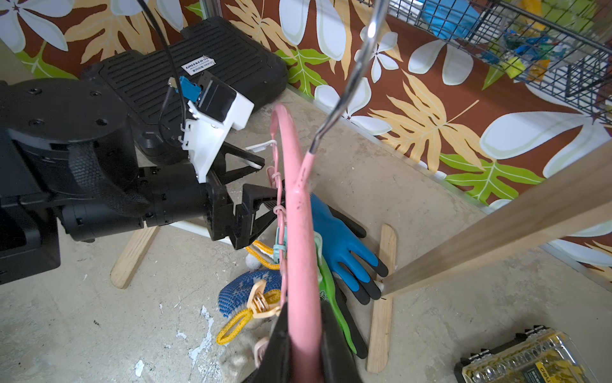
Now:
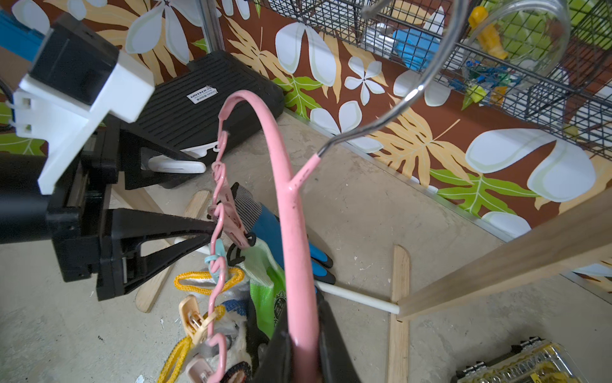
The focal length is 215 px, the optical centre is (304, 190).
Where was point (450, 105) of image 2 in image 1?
[469, 84]
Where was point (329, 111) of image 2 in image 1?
[335, 88]
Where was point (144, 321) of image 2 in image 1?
[142, 305]
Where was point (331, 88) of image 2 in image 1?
[339, 63]
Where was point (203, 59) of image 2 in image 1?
[199, 25]
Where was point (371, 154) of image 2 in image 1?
[378, 137]
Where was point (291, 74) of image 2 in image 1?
[295, 45]
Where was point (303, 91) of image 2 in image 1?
[308, 66]
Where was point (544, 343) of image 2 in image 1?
[549, 332]
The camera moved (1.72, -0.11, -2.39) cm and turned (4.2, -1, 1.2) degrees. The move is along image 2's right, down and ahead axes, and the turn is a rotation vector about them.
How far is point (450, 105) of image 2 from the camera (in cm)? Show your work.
Match in image 1: (469, 84)
Lens distortion: small, but non-square pixels can throw off triangulation
Depth ≈ 40.7 cm
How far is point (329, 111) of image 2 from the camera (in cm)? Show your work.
Match in image 1: (335, 88)
Lens distortion: small, but non-square pixels can throw off triangulation
Depth ≈ 58.6 cm
